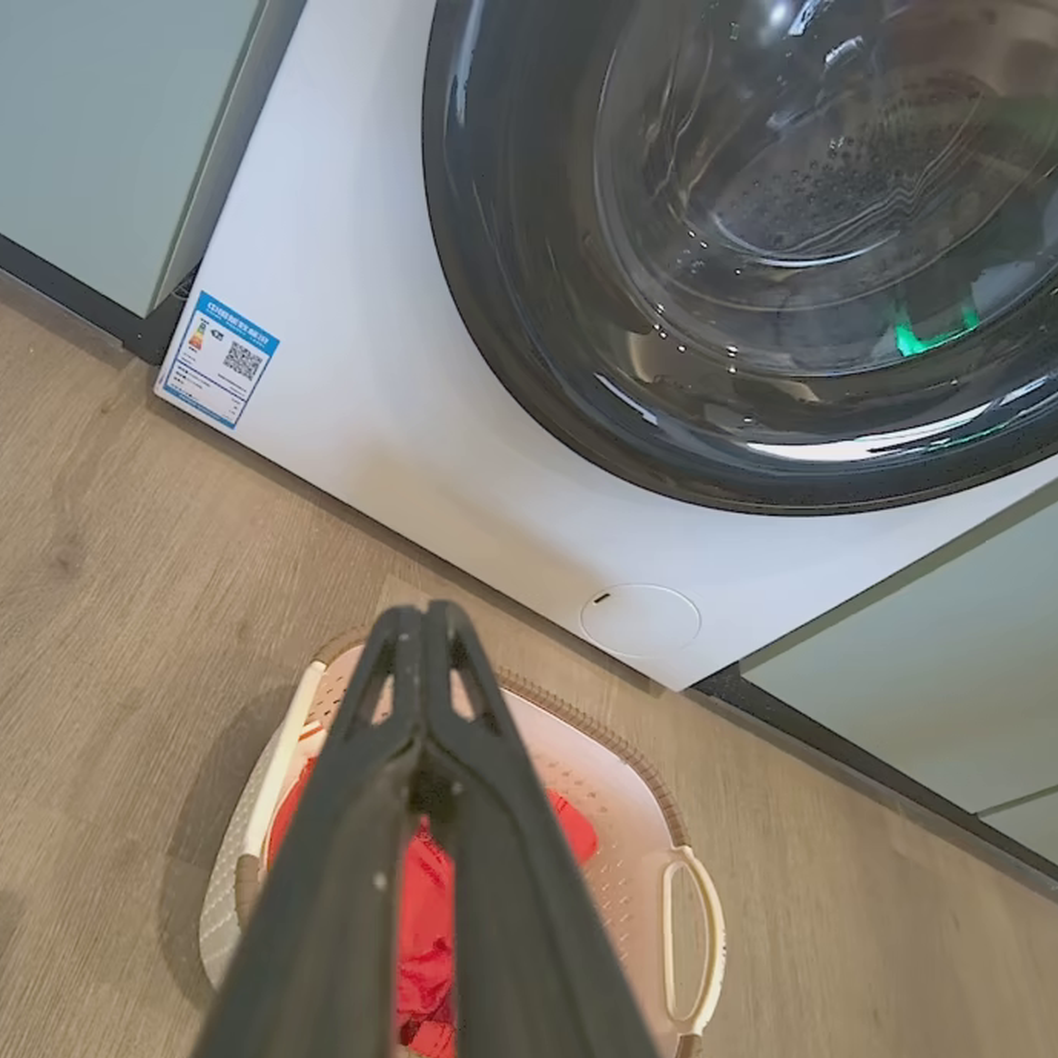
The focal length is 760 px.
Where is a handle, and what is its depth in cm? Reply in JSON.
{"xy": [687, 1023], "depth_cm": 43.2}
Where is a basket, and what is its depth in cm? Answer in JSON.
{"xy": [591, 765], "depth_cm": 53.5}
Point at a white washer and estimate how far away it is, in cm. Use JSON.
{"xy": [326, 363], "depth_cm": 59.3}
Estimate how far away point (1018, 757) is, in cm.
82.4
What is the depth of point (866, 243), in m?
0.473
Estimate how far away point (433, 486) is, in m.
0.662
